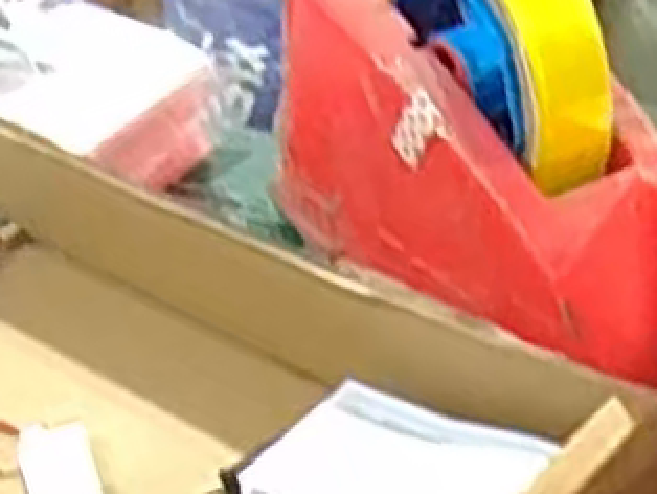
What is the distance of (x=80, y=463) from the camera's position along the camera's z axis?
416 millimetres

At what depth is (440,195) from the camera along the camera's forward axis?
1.406 feet

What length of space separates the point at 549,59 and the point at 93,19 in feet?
0.725

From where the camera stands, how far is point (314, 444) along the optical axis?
1.312 ft

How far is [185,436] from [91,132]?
0.134 m

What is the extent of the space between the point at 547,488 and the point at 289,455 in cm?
8.2

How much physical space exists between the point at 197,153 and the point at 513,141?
6.91 inches

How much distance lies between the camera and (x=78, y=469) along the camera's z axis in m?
0.414

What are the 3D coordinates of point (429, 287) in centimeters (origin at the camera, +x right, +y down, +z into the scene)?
(3.1, 1.3, 44.5)

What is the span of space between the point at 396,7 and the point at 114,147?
123 millimetres

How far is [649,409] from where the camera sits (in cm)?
36.5

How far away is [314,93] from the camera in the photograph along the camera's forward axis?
0.474 metres

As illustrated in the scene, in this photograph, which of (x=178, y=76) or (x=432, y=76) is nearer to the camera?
(x=432, y=76)

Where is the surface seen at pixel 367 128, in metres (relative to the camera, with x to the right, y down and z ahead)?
(0.012, -0.037, 0.448)

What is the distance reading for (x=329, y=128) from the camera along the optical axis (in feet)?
1.542

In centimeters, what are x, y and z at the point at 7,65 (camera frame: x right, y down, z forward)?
(-12.0, -6.8, 52.4)

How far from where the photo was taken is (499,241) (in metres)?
0.411

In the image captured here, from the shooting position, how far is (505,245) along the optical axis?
409mm

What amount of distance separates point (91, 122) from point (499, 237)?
0.175 meters

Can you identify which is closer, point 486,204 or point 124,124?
point 486,204
